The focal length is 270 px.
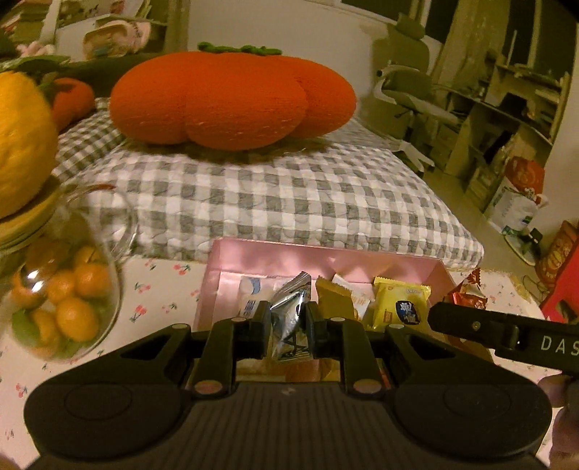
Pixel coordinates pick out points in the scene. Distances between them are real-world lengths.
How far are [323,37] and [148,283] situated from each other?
2.04m

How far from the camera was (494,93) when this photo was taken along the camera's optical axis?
147.6cm

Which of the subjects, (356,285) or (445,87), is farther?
(445,87)

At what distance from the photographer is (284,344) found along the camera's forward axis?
0.14 meters

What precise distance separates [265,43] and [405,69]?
98.0 cm

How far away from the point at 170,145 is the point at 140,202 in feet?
0.34

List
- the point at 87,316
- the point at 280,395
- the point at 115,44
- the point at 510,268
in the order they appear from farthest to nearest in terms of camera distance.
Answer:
the point at 510,268 → the point at 115,44 → the point at 87,316 → the point at 280,395

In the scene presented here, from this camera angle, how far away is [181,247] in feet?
0.86

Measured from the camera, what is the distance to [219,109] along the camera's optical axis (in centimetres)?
23.1

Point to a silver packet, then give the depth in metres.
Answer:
(291, 318), 0.149 metres

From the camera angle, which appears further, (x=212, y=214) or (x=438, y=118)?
(x=438, y=118)

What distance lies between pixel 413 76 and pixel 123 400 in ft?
6.60

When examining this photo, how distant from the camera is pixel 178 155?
0.939 ft

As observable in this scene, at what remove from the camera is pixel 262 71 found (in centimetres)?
25.2

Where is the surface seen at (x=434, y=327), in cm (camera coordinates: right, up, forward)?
(8.2, -4.6, 13.0)

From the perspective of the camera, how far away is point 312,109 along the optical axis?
0.28 meters

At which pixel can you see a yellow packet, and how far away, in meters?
(400, 302), 0.235 meters

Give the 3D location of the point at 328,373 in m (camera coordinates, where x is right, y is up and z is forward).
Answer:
(0.028, -0.088, 0.169)

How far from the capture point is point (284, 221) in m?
0.28
